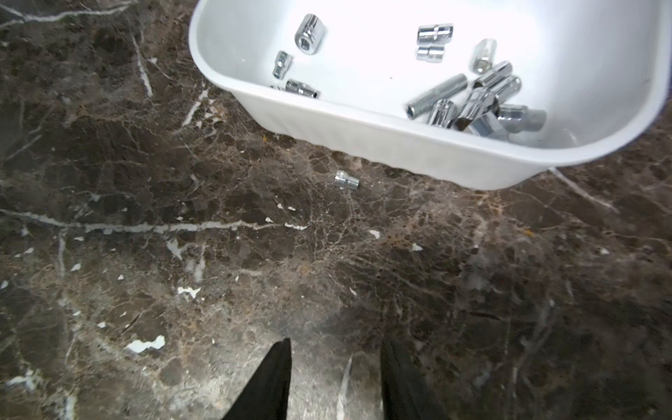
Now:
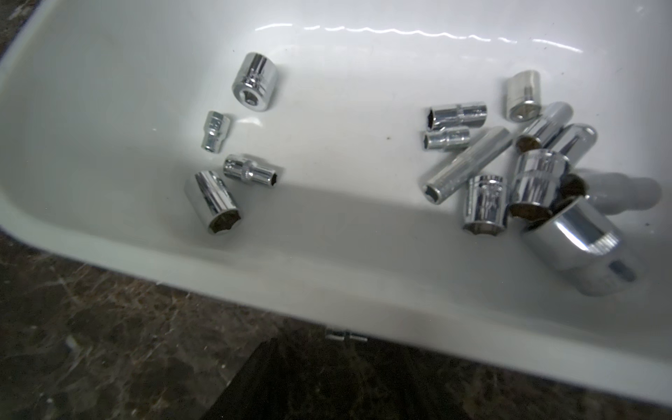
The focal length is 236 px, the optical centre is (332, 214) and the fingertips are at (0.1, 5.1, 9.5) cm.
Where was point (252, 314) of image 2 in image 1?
[294, 172]
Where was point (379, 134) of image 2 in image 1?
[384, 75]
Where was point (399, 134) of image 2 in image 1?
[397, 74]
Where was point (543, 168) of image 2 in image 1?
[480, 98]
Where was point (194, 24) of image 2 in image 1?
out of view
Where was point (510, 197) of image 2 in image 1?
[457, 115]
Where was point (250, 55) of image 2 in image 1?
[308, 15]
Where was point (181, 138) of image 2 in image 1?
[260, 68]
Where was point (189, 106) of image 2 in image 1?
[267, 47]
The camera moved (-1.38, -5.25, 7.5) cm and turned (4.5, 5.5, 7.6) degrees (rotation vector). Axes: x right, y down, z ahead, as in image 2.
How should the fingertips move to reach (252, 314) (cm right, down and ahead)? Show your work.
In image 1: (294, 172)
Lens distortion: small, but non-square pixels can throw off triangulation
Depth ≈ 10.7 cm
Right of the camera ≈ -3.6 cm
Down from the camera ≈ 4.2 cm
From the fingertips = (right, down, depth) - fingertips = (-3.6, 4.2, 10.7) - (0.1, 5.1, 9.5) = (-3.7, -0.9, 1.2) cm
Is that point where the fingertips would close? maybe
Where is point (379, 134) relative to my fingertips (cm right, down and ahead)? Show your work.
In image 1: (384, 75)
Lens distortion: small, but non-square pixels can throw off triangulation
Depth ≈ 12.1 cm
Right of the camera ≈ 2.4 cm
Down from the camera ≈ -3.8 cm
From the fingertips = (right, down, depth) - fingertips = (2.4, -3.8, 12.1) - (0.1, 5.1, 9.5) = (2.3, -8.9, 2.6) cm
Is that point where the fingertips would close? no
